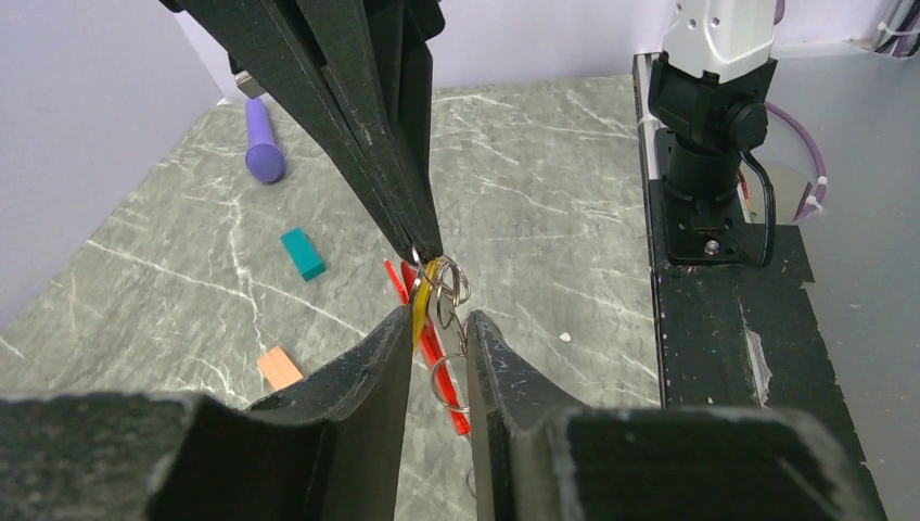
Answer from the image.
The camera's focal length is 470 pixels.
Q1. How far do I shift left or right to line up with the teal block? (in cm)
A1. Left by 18.0 cm

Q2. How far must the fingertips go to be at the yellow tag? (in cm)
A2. Roughly 0.8 cm

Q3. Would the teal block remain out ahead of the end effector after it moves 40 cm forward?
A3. No

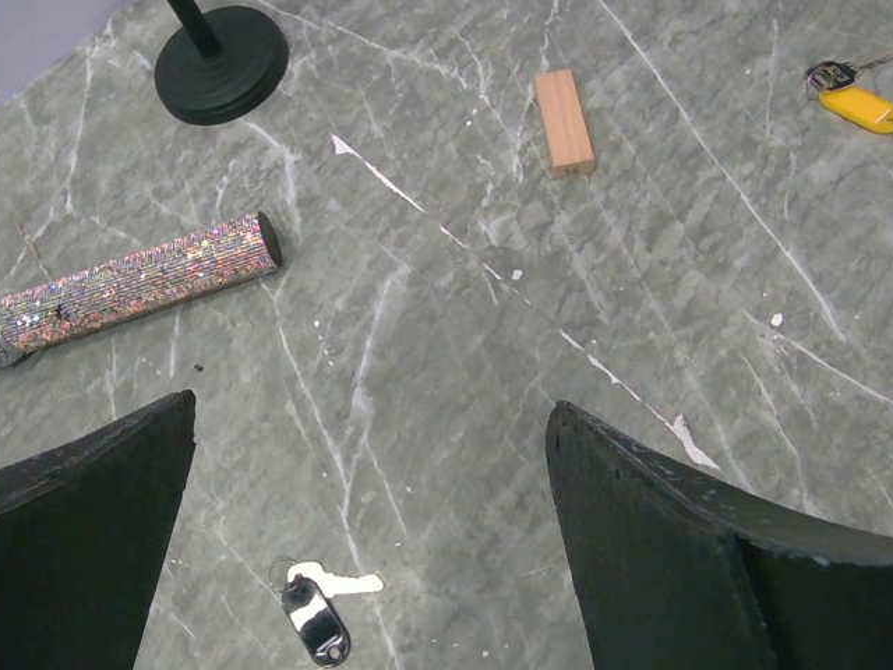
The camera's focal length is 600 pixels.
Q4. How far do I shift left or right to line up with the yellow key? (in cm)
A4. Right by 27.8 cm

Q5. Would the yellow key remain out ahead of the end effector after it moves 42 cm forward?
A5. No

